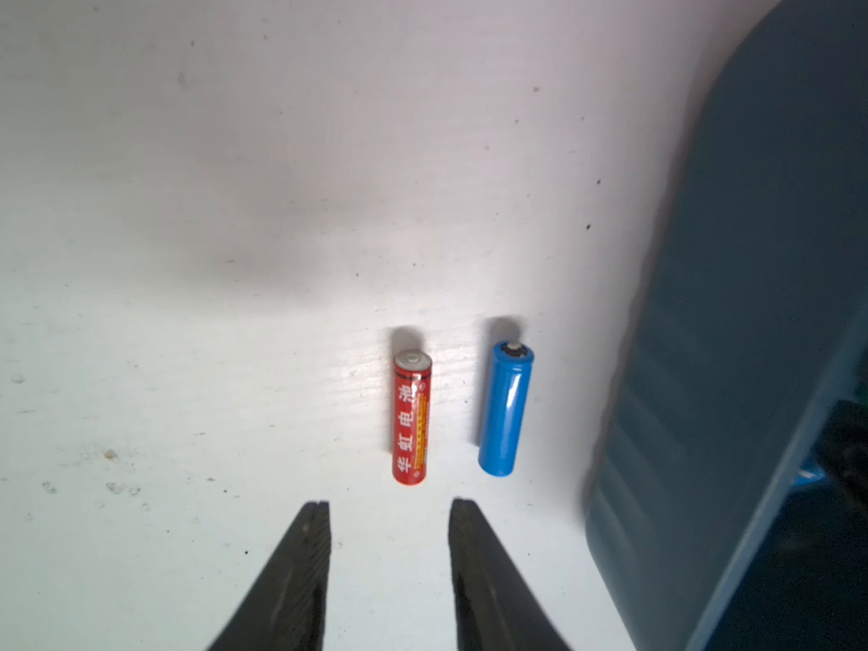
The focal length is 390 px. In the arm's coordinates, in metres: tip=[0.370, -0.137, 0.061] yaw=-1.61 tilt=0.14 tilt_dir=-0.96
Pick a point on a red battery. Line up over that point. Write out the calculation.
Red battery: at (412, 360)
Going straight down, the gripper lands at: (379, 392)
Offset right in the image ~ 0.010 m
Offset up in the image ~ 0.016 m
Image right, in the arm's axes = (cos(yaw), sin(yaw)) = (cos(-1.61), sin(-1.61)) = (-0.039, -0.999)
Image up, in the arm's axes = (-sin(yaw), cos(yaw)) = (0.999, -0.039)
Move = offset right * image right + offset up * image up = 0.010 * (-0.039, -0.999) + 0.016 * (0.999, -0.039) = (0.016, -0.011) m
New position = tip + move = (0.370, -0.137) + (0.016, -0.011) = (0.386, -0.148) m
Distance to move = sqrt(0.016**2 + (-0.011)**2) = 0.019 m
Lined up before moving (within 0.02 m)? 0.019 < 0.02, so yes
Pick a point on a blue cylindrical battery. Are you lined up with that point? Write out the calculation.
Blue cylindrical battery: at (512, 358)
Going straight down, the gripper lands at: (379, 392)
Offset right in the image ~ 0.043 m
Offset up in the image ~ 0.018 m
Image right, in the arm's axes = (cos(yaw), sin(yaw)) = (cos(-1.61), sin(-1.61)) = (-0.039, -0.999)
Image up, in the arm's axes = (-sin(yaw), cos(yaw)) = (0.999, -0.039)
Move = offset right * image right + offset up * image up = 0.043 * (-0.039, -0.999) + 0.018 * (0.999, -0.039) = (0.016, -0.044) m
New position = tip + move = (0.370, -0.137) + (0.016, -0.044) = (0.386, -0.181) m
Distance to move = sqrt(0.016**2 + (-0.044)**2) = 0.047 m
Lined up (within 0.02 m)? 0.047 >= 0.02, so no
